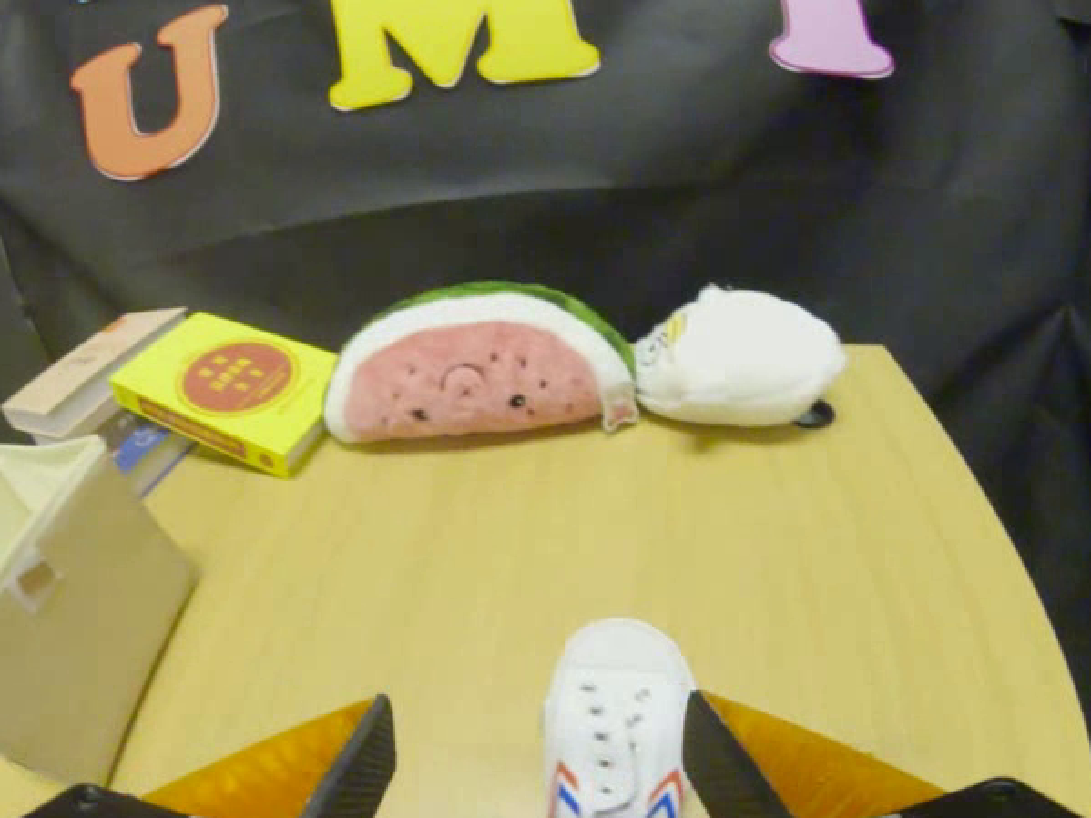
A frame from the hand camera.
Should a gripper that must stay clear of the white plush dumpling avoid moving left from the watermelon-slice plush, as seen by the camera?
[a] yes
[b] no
b
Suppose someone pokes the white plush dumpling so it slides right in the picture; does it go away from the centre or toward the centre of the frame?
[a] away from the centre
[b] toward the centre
a
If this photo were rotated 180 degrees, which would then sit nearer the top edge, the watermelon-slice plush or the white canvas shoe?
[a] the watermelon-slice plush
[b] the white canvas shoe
b
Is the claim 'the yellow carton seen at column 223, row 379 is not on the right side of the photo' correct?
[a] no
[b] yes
b
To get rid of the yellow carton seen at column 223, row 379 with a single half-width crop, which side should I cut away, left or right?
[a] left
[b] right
a
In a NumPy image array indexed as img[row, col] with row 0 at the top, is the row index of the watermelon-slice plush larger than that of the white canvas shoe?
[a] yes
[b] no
b
